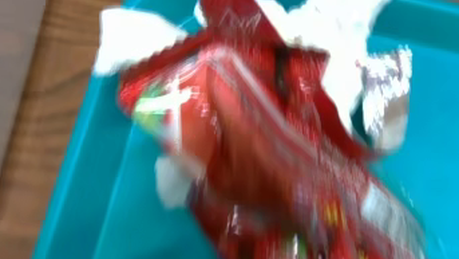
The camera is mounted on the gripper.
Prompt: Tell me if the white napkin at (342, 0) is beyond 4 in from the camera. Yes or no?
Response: Yes

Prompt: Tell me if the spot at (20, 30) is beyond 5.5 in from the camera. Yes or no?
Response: Yes

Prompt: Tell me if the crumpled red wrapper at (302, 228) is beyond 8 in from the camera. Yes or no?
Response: No

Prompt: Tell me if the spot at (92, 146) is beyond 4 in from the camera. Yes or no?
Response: Yes

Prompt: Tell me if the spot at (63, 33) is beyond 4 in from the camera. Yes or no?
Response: Yes

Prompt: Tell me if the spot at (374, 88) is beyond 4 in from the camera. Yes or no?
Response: Yes

